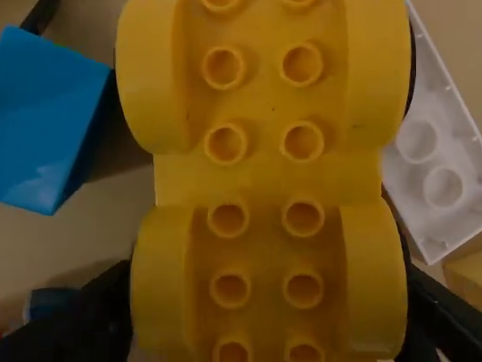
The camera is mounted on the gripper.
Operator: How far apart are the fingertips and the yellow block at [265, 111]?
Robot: about 49 millimetres
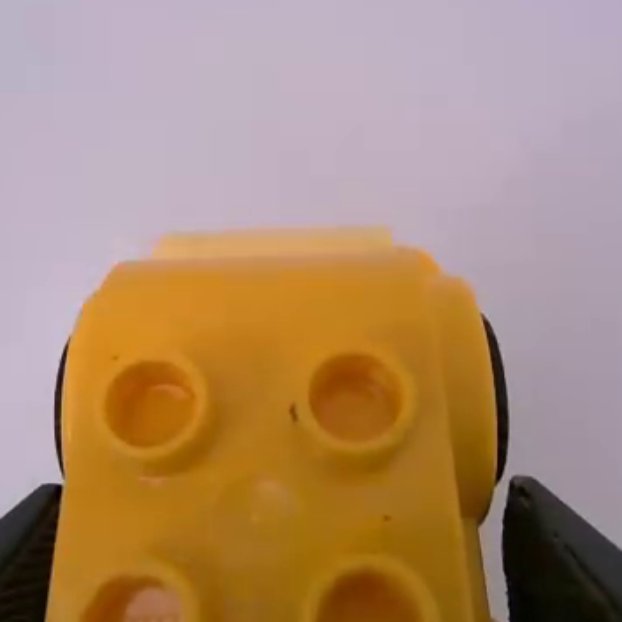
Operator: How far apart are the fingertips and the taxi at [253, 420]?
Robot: about 31 millimetres
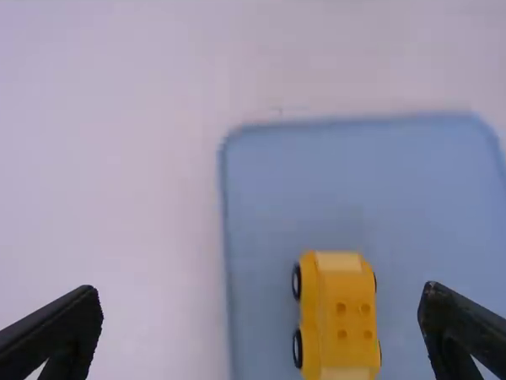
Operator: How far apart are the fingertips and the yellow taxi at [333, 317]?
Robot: about 118 millimetres
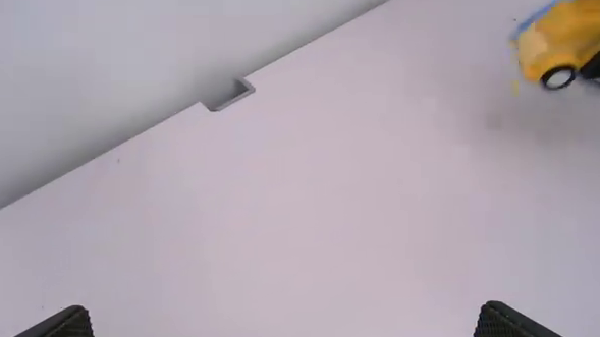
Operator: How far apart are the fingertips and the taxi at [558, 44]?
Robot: about 361 millimetres
